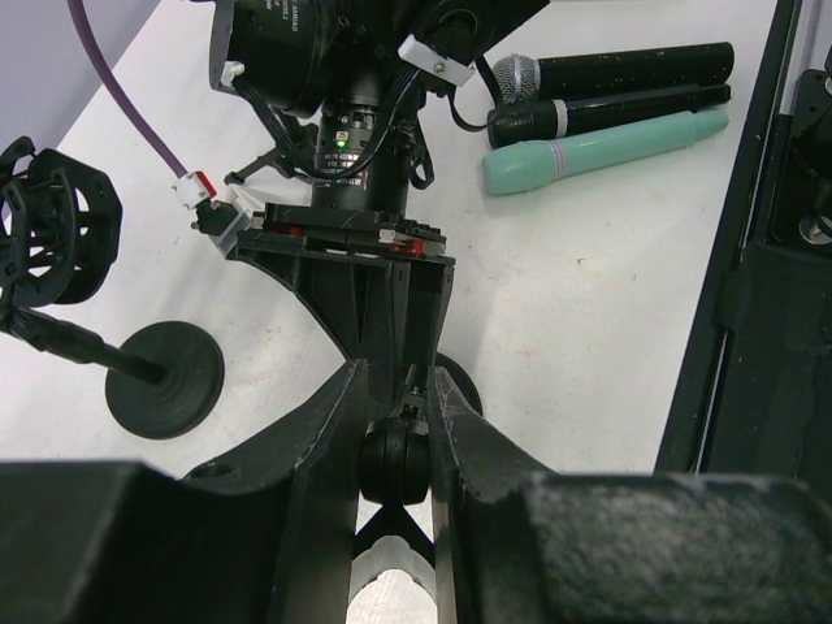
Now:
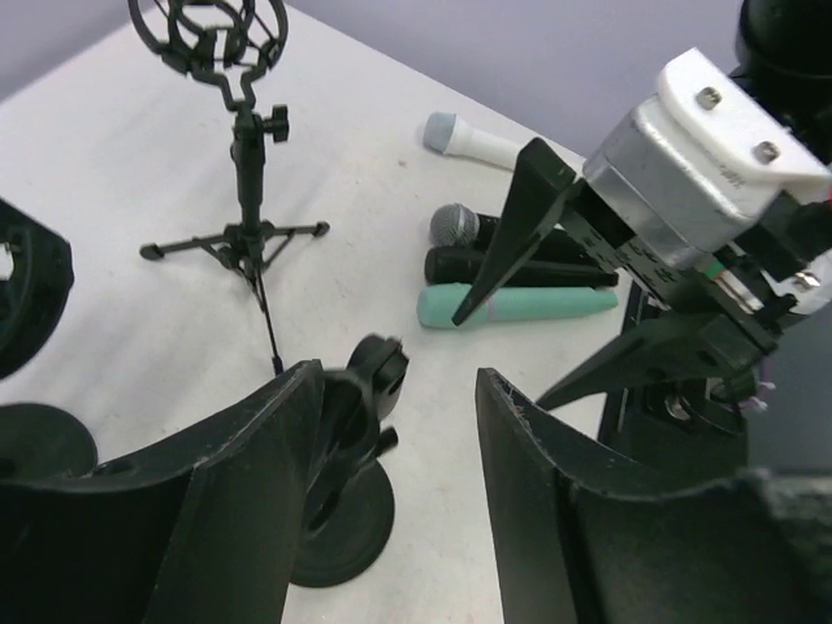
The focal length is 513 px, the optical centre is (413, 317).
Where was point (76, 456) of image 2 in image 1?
[205, 356]
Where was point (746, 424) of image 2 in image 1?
out of view
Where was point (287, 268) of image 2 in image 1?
hidden
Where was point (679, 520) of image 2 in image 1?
on the gripper
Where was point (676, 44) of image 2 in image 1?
out of view
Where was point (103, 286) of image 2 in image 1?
hidden
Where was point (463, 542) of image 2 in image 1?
[550, 400]
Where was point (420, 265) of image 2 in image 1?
[485, 133]
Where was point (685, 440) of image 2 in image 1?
[829, 268]
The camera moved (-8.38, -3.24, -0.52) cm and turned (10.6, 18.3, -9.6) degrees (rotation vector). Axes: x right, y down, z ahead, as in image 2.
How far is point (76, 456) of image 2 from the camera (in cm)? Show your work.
Same point in image 1: (205, 356)
Lens distortion: small
Without the rotation = (205, 356) rotated by (-10.6, -18.3, 9.6) degrees = (-47, 413)
Disparity in x = -47 - 76 = -123 px
Pixels from centre = -47 - 413 = -460 px
Depth = (focal length × move right - pixels from centre × move ahead) / disparity = (513 × (-8.38) - (-460) × (-0.52)) / (-123) = (-4298.94 - 239.2) / (-123) = -4538.14 / (-123) = 36.9 cm
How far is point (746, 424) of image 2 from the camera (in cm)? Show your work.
Same point in image 1: out of view, so can't triangulate
Estimated depth ≈ 56.0 cm
